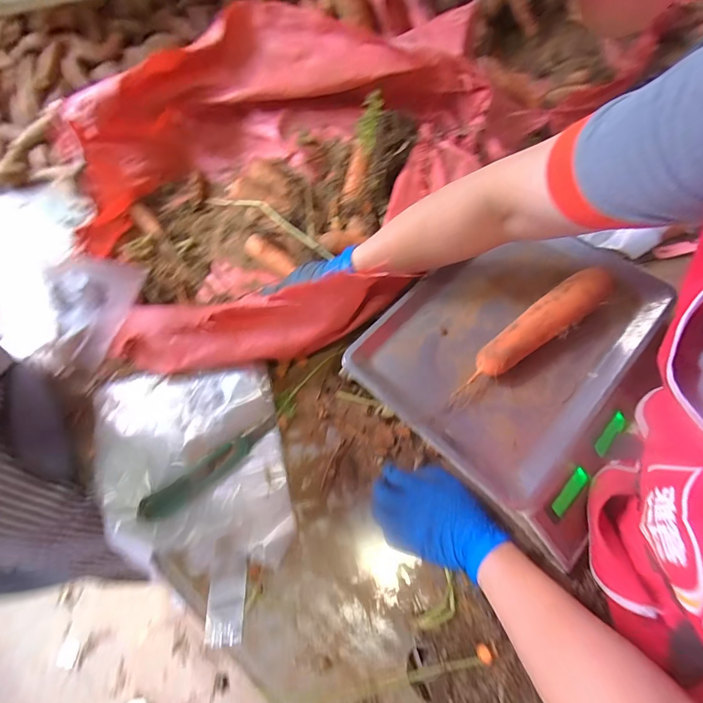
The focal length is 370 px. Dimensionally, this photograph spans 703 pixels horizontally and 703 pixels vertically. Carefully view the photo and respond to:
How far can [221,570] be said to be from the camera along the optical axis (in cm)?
42.8

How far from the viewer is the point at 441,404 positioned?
0.411 metres

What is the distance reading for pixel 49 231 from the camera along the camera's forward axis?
88.4 cm

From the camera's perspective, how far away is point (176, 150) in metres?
0.775

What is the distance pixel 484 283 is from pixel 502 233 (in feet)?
0.338

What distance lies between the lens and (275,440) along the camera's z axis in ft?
1.610

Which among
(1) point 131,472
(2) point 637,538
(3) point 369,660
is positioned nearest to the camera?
(2) point 637,538

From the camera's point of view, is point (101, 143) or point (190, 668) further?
point (190, 668)

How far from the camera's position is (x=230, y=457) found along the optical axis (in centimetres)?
48.4

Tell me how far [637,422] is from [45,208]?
116.0 cm

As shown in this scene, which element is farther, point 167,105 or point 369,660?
point 167,105

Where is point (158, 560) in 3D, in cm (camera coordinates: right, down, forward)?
(-22.7, 24.6, 43.7)

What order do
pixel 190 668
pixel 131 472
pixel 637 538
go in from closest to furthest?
pixel 637 538 → pixel 131 472 → pixel 190 668

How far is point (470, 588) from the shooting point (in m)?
0.405

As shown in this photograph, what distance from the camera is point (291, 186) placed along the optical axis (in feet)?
2.175

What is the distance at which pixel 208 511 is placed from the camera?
456 mm

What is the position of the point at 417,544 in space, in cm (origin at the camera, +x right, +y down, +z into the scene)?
(7.5, 21.8, 41.9)

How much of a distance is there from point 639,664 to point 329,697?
28.3cm

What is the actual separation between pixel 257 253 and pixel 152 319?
0.630 feet

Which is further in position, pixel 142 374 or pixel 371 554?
pixel 142 374

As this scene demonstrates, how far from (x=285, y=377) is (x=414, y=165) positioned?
0.365 metres

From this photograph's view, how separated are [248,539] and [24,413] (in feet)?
1.065

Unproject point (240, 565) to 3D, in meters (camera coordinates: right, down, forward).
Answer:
(-0.128, 0.246, 0.427)
